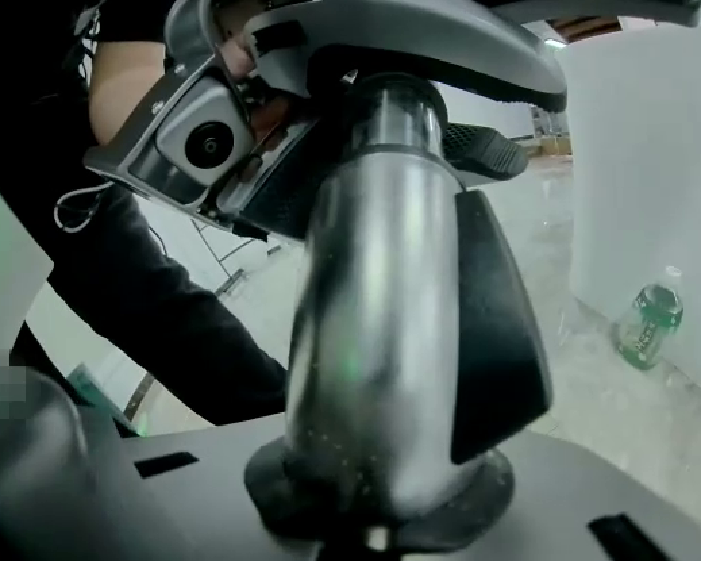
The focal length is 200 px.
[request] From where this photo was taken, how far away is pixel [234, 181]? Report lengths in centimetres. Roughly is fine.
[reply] 10 centimetres
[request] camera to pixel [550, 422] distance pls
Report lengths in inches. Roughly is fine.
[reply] 8 inches
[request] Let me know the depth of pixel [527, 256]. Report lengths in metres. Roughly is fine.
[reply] 0.59 metres
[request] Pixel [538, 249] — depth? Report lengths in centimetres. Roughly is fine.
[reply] 59 centimetres
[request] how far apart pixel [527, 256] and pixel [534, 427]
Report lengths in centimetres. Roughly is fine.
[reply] 62 centimetres
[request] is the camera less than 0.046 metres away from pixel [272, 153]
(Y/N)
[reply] N
